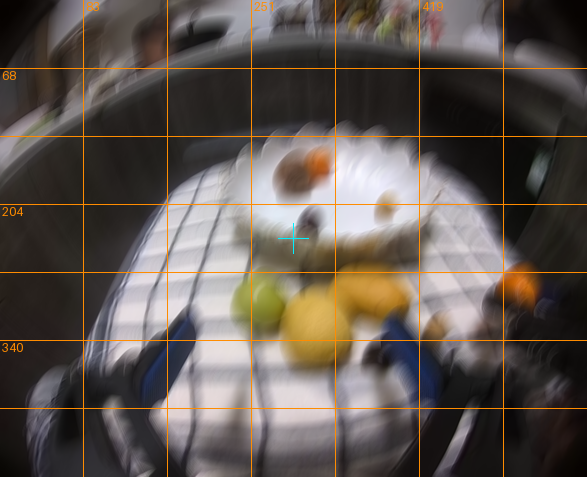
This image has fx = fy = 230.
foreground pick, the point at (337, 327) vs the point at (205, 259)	the point at (337, 327)
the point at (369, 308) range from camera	6.8 in
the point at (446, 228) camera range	10.3 in
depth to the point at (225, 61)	22.1 in
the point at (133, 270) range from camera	10.3 in
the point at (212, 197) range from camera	14.6 in
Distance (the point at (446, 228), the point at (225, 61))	32.7 in
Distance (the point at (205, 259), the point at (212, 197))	5.9 in
